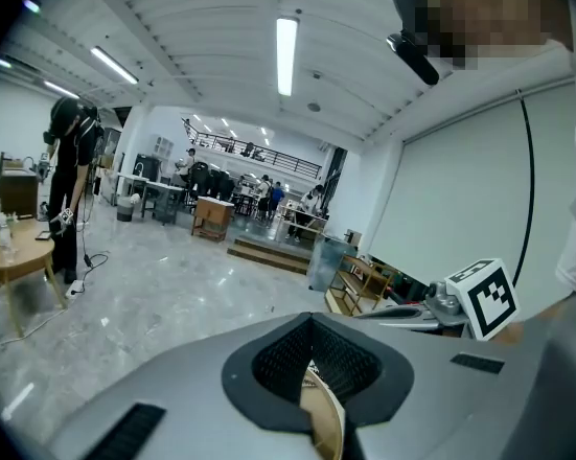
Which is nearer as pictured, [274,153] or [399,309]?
[399,309]

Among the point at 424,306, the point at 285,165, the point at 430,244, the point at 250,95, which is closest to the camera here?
the point at 424,306

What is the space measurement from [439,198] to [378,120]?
1724 mm

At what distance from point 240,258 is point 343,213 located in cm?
208.8

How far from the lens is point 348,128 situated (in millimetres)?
2581

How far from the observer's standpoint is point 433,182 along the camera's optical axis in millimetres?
1227

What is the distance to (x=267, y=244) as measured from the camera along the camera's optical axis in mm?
3083

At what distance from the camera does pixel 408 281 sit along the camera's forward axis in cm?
161.7

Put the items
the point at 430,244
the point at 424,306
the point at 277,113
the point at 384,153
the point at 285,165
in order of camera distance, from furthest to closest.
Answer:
1. the point at 285,165
2. the point at 277,113
3. the point at 384,153
4. the point at 430,244
5. the point at 424,306

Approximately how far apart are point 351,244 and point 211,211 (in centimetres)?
245.2

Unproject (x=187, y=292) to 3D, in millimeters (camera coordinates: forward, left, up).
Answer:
(1334, 963, -575)

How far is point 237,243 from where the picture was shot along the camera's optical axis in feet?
9.43

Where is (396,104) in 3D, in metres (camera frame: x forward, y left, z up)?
(1.511, -1.399, 1.736)

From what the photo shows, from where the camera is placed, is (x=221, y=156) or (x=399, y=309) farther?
(x=221, y=156)

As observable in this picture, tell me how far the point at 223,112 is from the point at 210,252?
311.2cm

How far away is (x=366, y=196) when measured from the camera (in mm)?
2289

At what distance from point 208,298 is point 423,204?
2.37 metres

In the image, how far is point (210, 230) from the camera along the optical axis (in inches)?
120.43

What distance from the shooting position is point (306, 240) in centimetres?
402.4

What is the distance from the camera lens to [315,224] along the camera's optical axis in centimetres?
377.0

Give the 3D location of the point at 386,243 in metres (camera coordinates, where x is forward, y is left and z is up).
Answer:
(1.756, -1.232, -0.159)

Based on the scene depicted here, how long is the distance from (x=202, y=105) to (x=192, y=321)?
3921mm
